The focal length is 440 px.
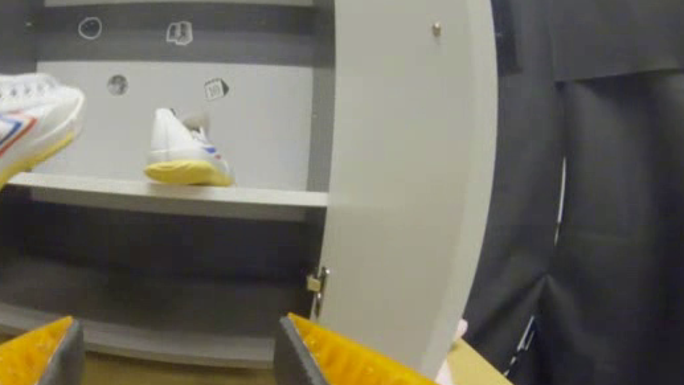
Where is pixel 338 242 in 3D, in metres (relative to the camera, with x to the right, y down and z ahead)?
(-0.002, 0.053, 0.401)

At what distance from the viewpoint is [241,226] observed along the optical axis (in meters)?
0.66

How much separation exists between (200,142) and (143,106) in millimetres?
330

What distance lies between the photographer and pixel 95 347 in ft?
1.24

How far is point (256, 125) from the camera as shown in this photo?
69.0 centimetres

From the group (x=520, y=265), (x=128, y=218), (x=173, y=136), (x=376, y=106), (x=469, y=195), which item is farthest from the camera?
(x=520, y=265)

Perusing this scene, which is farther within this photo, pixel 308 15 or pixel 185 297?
pixel 308 15

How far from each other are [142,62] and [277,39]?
9.44 inches

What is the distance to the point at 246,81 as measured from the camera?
2.219 feet

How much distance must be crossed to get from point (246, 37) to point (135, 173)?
33.2 centimetres

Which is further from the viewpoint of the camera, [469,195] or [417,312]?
[417,312]

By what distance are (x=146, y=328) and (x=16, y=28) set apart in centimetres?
57.0

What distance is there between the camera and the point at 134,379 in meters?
0.48

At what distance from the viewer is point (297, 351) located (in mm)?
129

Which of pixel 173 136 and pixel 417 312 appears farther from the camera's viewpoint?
pixel 173 136

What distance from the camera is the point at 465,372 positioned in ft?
2.29

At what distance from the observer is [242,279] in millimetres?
639

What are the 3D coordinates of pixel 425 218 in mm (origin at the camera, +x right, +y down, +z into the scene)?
(49, 17, 240)

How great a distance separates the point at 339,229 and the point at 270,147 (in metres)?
0.35

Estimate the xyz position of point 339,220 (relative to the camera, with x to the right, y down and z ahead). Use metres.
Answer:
(-0.002, 0.030, 0.406)

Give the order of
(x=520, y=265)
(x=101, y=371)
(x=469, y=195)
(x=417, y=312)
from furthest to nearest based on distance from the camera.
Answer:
(x=520, y=265) > (x=101, y=371) > (x=417, y=312) > (x=469, y=195)

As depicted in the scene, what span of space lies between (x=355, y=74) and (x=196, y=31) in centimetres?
41.5

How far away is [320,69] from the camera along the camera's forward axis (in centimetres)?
59.7
